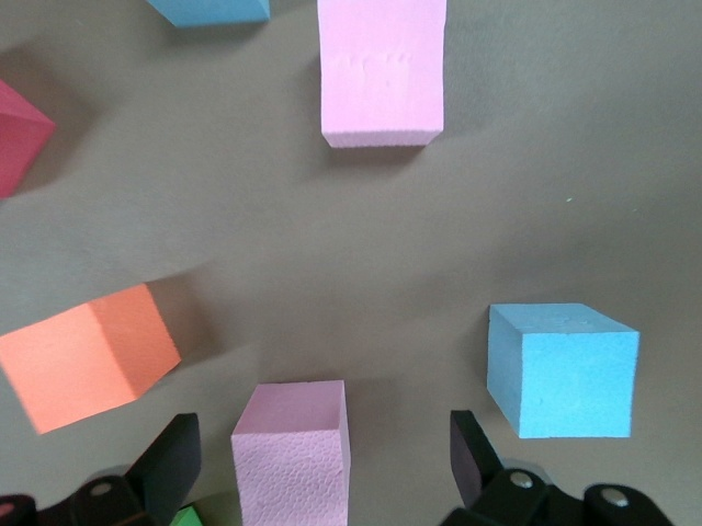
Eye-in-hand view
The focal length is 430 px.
Prompt: Suppose a hand passes sideways just in front of the lens, blocking the pink block at pixel (291, 449) earlier than the orange block at pixel (83, 362). From which side, right or left, did it enter?
Response: right

Prompt: Of the red block at pixel (27, 128) or the pink block at pixel (291, 449), which would a left-moving sweep hit last?
Response: the red block

Prompt: With y measured downward from the top of the image, whose center has the lower y number, the pink block at pixel (291, 449) or the light blue block at pixel (562, 361)?
Response: the light blue block

Prompt: Looking from the camera, should the label 'the orange block at pixel (83, 362) is on the right of the light blue block at pixel (562, 361)' be rejected?
Response: yes

Prompt: Is the light blue block at pixel (562, 361) lost if only the right half of the frame is kept?
Response: no

Prompt: Cropping away the upper part of the picture bit by bit, which of the orange block at pixel (83, 362) or the pink block at pixel (291, 449) is the last to remain?
Response: the pink block

